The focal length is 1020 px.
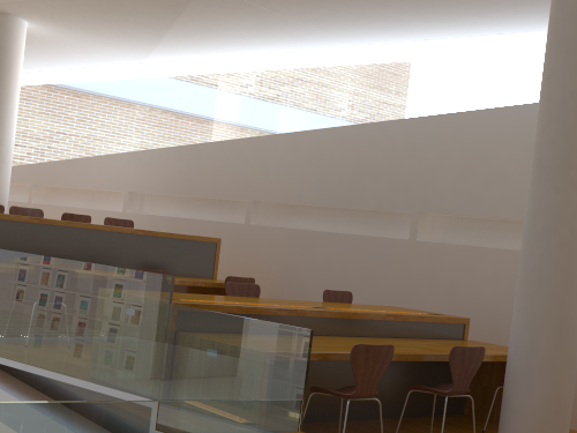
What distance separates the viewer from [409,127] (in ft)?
32.0

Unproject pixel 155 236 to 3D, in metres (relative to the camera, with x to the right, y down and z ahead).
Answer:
(-1.26, 0.19, 9.65)

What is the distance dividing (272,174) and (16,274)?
4.28 metres

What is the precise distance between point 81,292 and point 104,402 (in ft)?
7.06

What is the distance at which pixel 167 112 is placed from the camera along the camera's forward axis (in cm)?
1241

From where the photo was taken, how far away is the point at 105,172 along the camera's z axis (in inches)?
511

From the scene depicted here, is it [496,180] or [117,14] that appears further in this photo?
[117,14]

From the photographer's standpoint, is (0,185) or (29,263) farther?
(0,185)

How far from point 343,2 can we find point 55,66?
600 centimetres

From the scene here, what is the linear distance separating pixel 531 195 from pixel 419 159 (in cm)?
299

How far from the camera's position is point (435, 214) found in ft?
31.4

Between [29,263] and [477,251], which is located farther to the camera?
[477,251]

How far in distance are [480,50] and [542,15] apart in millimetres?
1009

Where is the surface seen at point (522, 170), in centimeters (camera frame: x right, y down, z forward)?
(197, -38, 891)

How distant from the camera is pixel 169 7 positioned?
9.93m

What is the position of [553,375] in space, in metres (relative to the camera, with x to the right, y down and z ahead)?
(1.64, 1.00, 6.51)

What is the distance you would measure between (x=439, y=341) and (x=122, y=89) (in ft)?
21.6

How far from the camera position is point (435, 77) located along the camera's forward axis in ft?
32.0

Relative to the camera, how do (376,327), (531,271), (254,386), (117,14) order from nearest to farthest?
(254,386), (531,271), (376,327), (117,14)

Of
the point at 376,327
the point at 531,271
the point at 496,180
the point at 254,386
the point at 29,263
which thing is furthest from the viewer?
the point at 496,180

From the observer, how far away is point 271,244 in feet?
35.5

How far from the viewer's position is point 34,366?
22.6 ft

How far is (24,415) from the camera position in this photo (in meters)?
4.33
